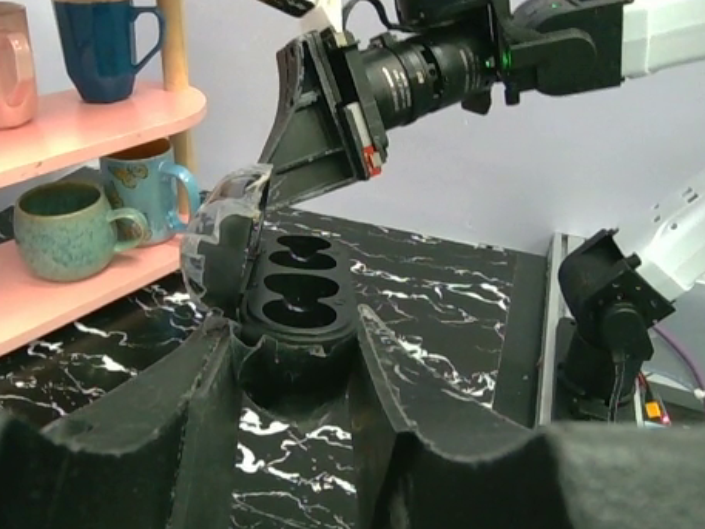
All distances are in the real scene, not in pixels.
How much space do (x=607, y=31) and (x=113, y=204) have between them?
53.3 cm

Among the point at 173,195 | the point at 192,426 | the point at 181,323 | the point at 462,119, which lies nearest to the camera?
the point at 192,426

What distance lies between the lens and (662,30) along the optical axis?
396mm

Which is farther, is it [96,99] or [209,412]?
[96,99]

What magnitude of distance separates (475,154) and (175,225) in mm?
422

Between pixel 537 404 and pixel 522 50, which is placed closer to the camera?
pixel 522 50

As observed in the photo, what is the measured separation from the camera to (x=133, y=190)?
0.664 m

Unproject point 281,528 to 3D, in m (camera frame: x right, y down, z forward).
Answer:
(-0.054, 0.197, 0.453)

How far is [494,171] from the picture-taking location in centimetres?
85.5

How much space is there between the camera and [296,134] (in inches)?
15.34

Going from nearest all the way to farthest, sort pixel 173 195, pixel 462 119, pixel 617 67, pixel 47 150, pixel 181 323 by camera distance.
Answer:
1. pixel 617 67
2. pixel 47 150
3. pixel 181 323
4. pixel 173 195
5. pixel 462 119

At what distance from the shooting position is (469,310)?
70.6 cm

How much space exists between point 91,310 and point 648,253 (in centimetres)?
53.6

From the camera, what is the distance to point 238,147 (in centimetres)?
93.6

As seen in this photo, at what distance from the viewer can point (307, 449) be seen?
0.516m

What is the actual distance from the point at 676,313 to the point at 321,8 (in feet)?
1.871

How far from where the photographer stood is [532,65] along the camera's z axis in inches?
15.66

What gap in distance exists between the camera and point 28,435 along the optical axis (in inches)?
1.29

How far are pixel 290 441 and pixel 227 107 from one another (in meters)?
0.568

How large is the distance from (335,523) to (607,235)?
33.1 centimetres

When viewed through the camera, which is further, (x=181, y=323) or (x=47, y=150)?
(x=181, y=323)

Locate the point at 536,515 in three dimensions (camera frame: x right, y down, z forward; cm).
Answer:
(1.0, 1.4, 3.5)

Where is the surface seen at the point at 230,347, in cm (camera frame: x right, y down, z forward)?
(-2.3, 1.6, 11.2)
